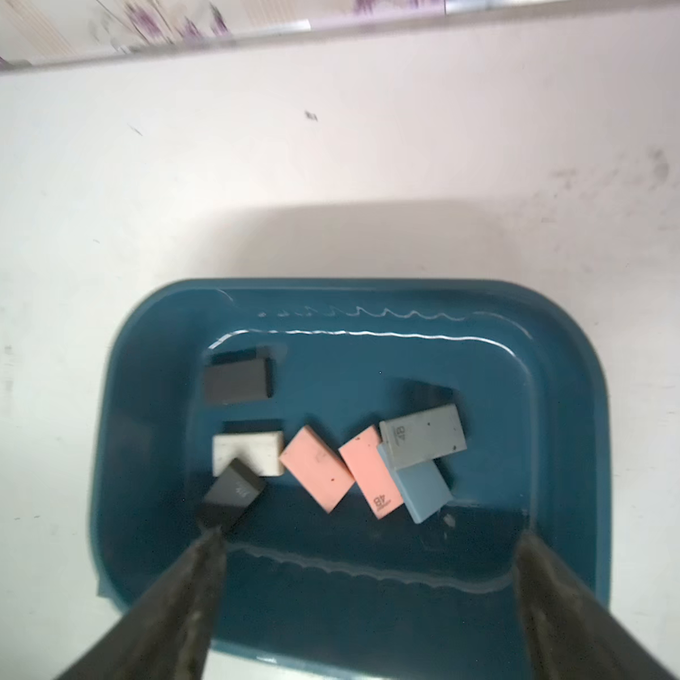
(1) With the photo rotated by one half turn, is the white eraser at column 258, row 447 to the left or right of the blue eraser at column 420, row 483?
Solution: right
(2) Suppose the dark eraser at column 235, row 383 is moved to where the blue eraser at column 420, row 483 now sits. Which way does it go in the image, right or left?
Solution: right
(3) Suppose the picture is rotated 360 degrees. Which side of the gripper would the white eraser at column 258, row 447 then be on, left or right?
Solution: left
(4) If the gripper is at the image centre, which way, left or right, must it move in the image to get away from the dark eraser at column 235, row 383?
Solution: right
